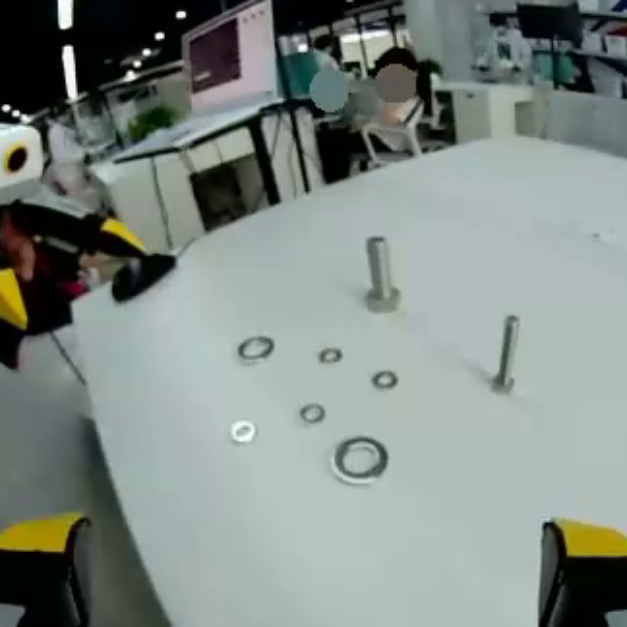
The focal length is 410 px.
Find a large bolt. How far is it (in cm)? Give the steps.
Pixel: (384, 295)
Endpoints: (383, 238), (383, 310)
Span in pixels = 310 - 238 = 72 px
Real span: about 6.6 cm
Depth = focal length * real span / span in pixels = 410 * 6.6 / 72 = 37.6 cm
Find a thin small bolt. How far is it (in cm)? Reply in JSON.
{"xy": [504, 382], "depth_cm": 26.7}
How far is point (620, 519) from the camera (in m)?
0.163
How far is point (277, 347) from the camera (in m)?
0.360
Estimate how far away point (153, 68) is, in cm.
364.9
